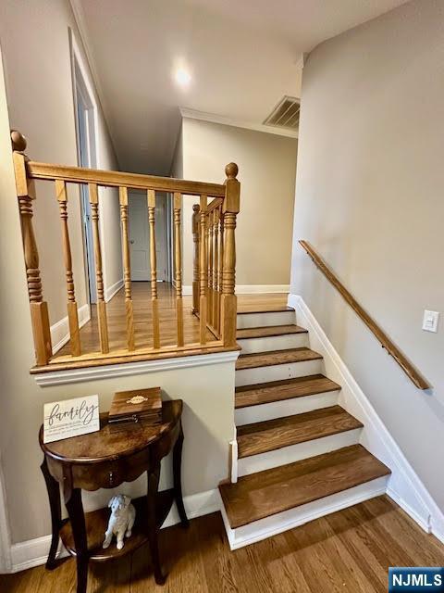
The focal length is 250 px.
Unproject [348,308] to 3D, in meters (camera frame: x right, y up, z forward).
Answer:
(0.97, -0.09, 1.96)

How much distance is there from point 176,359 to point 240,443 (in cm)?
76

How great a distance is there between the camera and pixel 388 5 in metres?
1.59

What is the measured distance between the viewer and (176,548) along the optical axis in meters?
1.28

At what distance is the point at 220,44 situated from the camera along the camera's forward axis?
225cm

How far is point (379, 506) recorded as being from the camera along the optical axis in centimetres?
155

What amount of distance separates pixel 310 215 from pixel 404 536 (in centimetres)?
230

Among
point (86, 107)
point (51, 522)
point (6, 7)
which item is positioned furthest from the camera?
point (86, 107)

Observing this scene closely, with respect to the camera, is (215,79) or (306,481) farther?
(215,79)

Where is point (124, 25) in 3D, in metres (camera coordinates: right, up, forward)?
(-0.80, 2.23, 2.09)

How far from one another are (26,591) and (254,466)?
1167 mm

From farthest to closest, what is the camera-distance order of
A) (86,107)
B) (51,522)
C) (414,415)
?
(86,107) > (414,415) > (51,522)

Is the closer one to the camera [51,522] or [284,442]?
[51,522]

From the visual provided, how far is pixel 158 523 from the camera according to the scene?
113 cm

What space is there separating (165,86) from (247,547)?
13.3 ft

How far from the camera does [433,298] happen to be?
4.59ft

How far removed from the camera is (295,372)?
2.13 meters

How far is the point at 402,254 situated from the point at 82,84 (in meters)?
3.07

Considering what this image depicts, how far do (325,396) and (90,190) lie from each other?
204 cm

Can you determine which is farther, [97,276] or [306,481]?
[306,481]

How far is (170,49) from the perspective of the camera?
2.33m

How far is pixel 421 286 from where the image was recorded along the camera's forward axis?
4.79 ft

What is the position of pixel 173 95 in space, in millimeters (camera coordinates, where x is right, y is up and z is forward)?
(-582, 2400, 3049)
